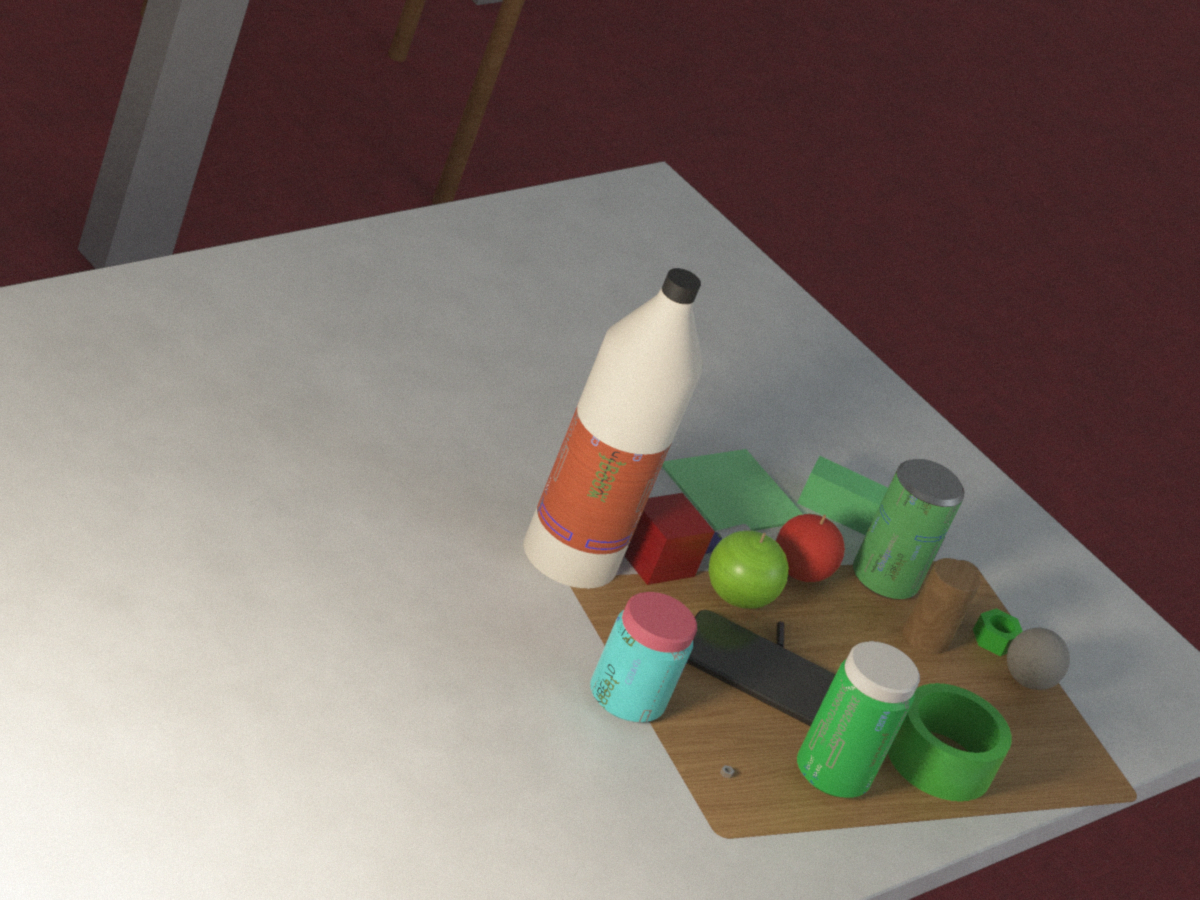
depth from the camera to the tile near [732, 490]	3.16 metres
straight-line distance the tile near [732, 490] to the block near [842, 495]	0.10 metres
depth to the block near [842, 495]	3.17 metres
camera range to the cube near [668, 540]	2.98 metres
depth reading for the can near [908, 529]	3.06 metres
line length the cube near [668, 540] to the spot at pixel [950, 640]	0.29 metres
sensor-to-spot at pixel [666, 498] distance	3.03 metres
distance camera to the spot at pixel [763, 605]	3.01 metres
